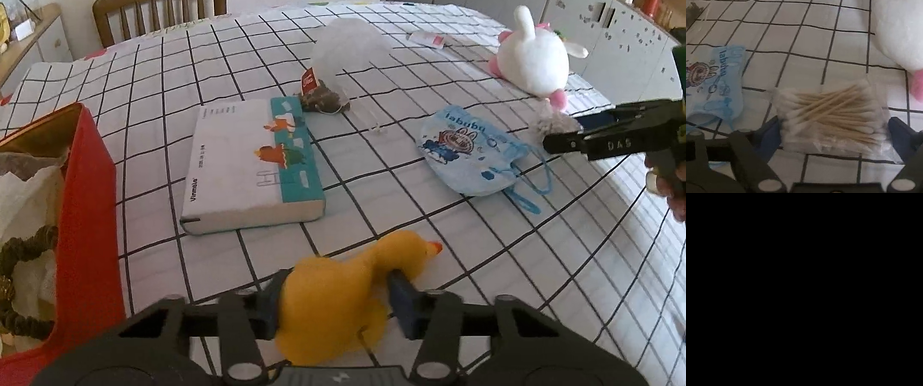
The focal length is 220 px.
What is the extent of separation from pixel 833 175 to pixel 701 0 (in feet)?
1.00

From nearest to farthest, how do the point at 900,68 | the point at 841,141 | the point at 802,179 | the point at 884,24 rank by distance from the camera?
the point at 841,141 < the point at 802,179 < the point at 884,24 < the point at 900,68

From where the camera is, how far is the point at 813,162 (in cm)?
15.7

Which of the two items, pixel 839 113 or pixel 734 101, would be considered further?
pixel 734 101

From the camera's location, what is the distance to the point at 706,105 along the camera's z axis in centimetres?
17.8

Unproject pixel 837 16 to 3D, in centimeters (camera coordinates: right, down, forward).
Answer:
(3.7, -9.3, 25.1)

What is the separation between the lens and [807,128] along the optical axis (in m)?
0.13

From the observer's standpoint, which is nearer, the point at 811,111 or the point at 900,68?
the point at 811,111

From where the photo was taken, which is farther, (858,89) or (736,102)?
(736,102)

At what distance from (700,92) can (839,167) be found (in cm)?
13.3

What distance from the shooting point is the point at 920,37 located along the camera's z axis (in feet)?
0.50

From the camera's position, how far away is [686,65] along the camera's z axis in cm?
21.4

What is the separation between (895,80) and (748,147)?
0.502 feet

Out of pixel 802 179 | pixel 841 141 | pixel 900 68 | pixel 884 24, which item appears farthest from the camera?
pixel 900 68

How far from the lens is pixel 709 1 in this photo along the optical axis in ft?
0.97

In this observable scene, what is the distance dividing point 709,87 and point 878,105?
0.14 meters

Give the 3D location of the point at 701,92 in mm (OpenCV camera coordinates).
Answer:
(-93, -1, 188)

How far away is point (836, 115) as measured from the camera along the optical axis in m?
0.14

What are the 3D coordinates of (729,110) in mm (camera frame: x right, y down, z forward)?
(-60, 12, 173)

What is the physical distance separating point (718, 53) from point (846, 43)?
133mm

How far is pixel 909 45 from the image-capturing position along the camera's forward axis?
0.533 ft

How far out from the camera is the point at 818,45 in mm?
224

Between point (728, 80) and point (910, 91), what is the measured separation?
16.0 centimetres
